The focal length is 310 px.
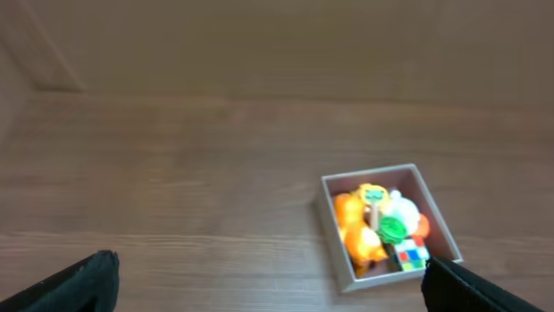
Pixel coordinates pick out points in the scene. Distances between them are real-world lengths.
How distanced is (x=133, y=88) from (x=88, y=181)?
0.872 feet

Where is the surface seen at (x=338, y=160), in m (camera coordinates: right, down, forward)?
(0.140, 0.010, 0.723)

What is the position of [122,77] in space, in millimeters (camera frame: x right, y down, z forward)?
(-378, -192, 756)

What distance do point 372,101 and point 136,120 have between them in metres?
0.60

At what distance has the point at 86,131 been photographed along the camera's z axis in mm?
721

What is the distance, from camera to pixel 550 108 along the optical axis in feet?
2.84

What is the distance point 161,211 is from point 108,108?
1.067ft

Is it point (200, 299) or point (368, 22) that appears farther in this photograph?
point (368, 22)

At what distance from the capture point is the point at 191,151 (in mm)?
710

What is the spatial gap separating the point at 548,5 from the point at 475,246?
1.638 ft

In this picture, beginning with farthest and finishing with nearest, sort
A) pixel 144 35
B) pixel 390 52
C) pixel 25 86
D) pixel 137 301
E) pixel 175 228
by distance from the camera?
pixel 25 86
pixel 390 52
pixel 144 35
pixel 175 228
pixel 137 301

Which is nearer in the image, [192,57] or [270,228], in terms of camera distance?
[270,228]

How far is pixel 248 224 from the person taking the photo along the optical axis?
622 millimetres

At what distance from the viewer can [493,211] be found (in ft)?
2.22

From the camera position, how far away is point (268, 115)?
30.89 inches

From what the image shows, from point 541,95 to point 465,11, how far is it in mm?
404

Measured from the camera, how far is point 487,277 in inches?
23.37

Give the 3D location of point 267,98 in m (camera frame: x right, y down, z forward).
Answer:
(-0.024, -0.149, 0.816)

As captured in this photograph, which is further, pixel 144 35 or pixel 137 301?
pixel 144 35

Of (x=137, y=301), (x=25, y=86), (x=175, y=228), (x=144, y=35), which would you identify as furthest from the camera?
(x=25, y=86)

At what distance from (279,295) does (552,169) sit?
2.352ft

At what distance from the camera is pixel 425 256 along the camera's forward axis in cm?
54.9

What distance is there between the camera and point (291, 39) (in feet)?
2.22
